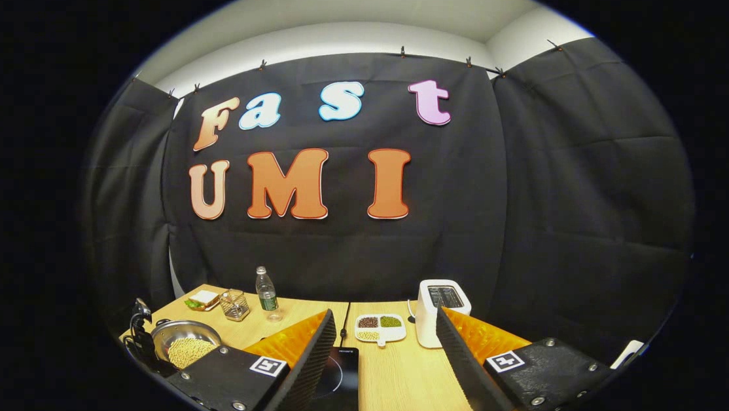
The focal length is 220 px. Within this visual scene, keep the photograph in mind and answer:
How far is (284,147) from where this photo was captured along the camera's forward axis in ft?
2.63

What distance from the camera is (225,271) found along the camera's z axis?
0.81 m

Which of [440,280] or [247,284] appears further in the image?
[247,284]

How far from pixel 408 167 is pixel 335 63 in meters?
0.71

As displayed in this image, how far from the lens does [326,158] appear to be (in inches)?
31.42

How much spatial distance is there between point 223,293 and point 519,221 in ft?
3.92

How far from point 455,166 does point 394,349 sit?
765 mm

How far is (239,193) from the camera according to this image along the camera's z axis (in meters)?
0.80

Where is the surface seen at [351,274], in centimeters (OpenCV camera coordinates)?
(-5.7, 31.3, 80.1)

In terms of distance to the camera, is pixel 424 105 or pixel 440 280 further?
pixel 424 105

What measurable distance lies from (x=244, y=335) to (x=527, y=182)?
1234 mm

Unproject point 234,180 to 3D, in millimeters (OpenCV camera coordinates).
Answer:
(-578, -135, 801)

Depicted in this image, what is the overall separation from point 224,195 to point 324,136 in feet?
1.77

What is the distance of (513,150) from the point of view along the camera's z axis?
2.468 feet

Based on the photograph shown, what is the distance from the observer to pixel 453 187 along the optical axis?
786mm

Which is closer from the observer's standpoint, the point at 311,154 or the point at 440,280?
the point at 440,280

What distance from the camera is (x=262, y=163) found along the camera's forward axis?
80.2 cm

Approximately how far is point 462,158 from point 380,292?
71.3 cm

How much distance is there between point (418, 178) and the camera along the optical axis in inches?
31.11

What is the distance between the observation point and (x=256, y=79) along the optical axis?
0.80 meters

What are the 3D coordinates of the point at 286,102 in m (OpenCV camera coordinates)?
(-0.361, -0.532, 0.802)
